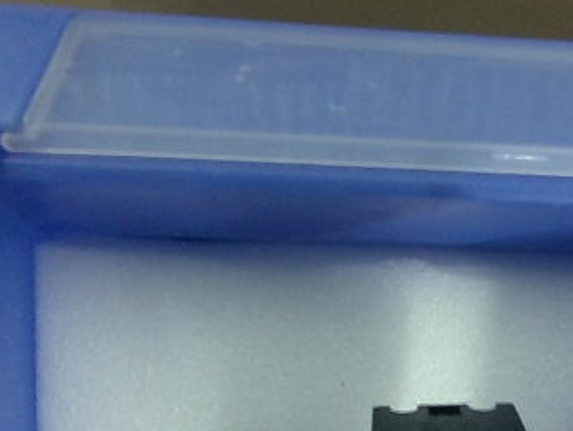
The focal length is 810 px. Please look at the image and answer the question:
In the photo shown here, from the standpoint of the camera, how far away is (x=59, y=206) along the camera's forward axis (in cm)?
16.6

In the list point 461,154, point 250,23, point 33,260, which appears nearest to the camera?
point 461,154

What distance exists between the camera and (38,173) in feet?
0.487

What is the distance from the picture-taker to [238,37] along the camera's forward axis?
0.527 feet

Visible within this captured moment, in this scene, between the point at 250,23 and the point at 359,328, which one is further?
the point at 359,328

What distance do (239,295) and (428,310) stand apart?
0.044 meters

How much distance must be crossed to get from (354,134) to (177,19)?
0.044 meters

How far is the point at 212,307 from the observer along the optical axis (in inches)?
7.39

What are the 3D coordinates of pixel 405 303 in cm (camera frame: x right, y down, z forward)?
(2.8, 2.1, 18.7)

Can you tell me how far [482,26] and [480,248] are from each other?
0.208 ft

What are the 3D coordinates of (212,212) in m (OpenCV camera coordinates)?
(-0.015, -0.001, 0.164)

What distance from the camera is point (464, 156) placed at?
144 millimetres

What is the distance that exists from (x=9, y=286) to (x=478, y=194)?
0.319 ft

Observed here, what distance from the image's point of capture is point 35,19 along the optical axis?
0.162m

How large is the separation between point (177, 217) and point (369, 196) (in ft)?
0.143

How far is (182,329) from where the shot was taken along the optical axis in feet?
0.617

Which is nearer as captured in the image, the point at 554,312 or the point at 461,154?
the point at 461,154

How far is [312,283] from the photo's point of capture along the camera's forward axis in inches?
7.37

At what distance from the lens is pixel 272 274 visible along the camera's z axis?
0.187m

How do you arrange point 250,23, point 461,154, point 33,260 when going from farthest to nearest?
point 33,260 > point 250,23 > point 461,154

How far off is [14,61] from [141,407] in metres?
0.082

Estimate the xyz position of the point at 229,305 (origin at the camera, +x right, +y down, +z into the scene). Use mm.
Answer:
(-13, 21, 188)

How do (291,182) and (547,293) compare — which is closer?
(291,182)
